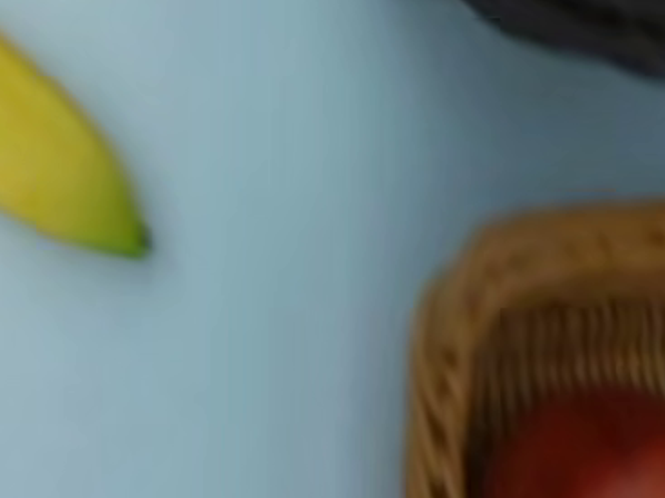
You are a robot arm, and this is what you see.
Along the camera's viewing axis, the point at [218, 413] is 11.6 in out.
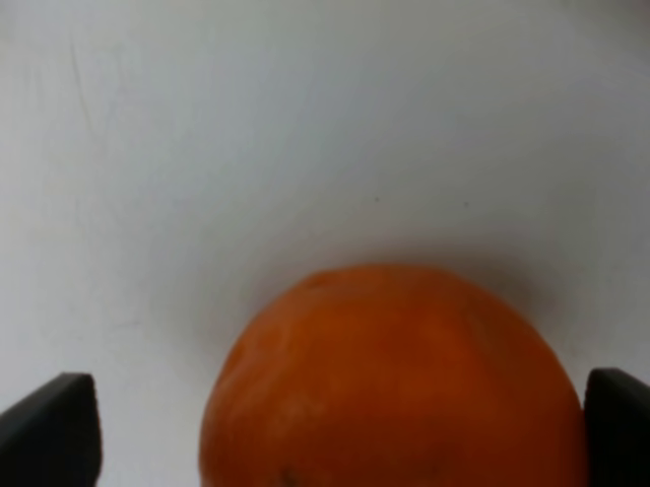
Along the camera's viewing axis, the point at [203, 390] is 5.8 in out.
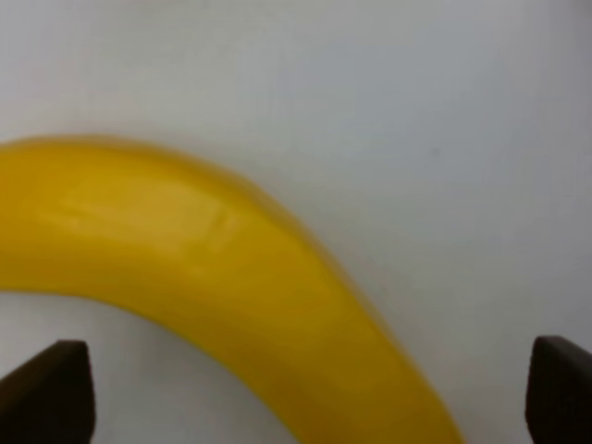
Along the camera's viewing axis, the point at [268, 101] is 5.5 in out.
